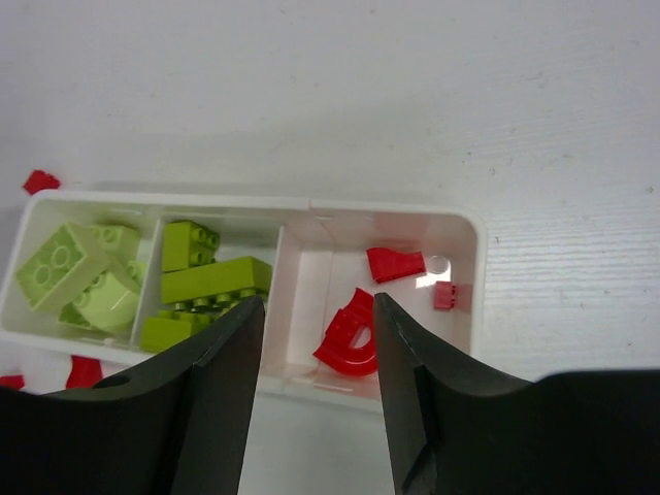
I want to know how far point [439, 258] is from the camera. Roughly is fine. 249 mm.
the depth at point [458, 375]? Roughly is fine. 74 mm.
Depth check: is point [561, 156] in front of point [131, 177] from the camera's point of view? Answer yes or no. Yes.
